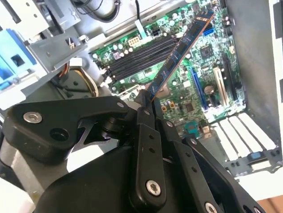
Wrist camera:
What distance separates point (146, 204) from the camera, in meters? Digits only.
0.057
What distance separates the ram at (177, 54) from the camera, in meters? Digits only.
0.147
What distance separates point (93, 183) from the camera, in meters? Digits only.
0.061
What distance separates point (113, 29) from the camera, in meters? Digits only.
0.322
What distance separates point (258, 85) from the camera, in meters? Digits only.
0.296
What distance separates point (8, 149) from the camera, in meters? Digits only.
0.068
